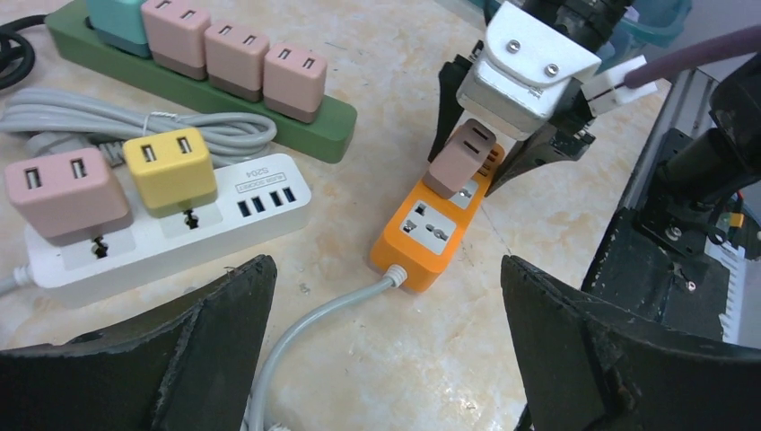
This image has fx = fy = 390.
If this photo were flipped left-to-right, would the orange socket strip be to the right or left of the teal plug seen at (109,18)?
[1] left
[2] right
-> 1
Relative to the yellow plug seen at (167,157), does the gripper go toward or away from it when sliding slightly right in the camera's view?
[1] away from
[2] toward
-> 1
Turning the image 90 degrees clockwise, in which half would the teal plug seen at (109,18) land, top or bottom?
[1] bottom
[2] top
-> 2
If a robot asked for the item further right, in the camera's view, chose wrongly, which did it take, the yellow plug seen at (167,157) or the orange socket strip?
[1] the yellow plug
[2] the orange socket strip
-> 1
Were the photo printed and hung upside down on a wall, which of the orange socket strip or the teal plug seen at (109,18) would be seen nearer the ceiling?
[1] the orange socket strip
[2] the teal plug
-> 1
